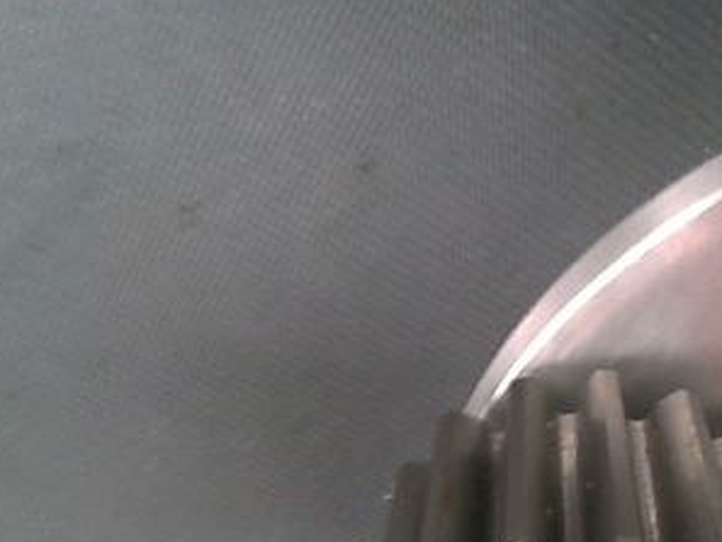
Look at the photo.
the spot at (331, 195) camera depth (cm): 9.9
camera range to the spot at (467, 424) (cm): 9.4
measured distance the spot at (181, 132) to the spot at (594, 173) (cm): 4.1
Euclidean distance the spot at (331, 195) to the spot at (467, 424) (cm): 2.7
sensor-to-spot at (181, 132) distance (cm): 9.9
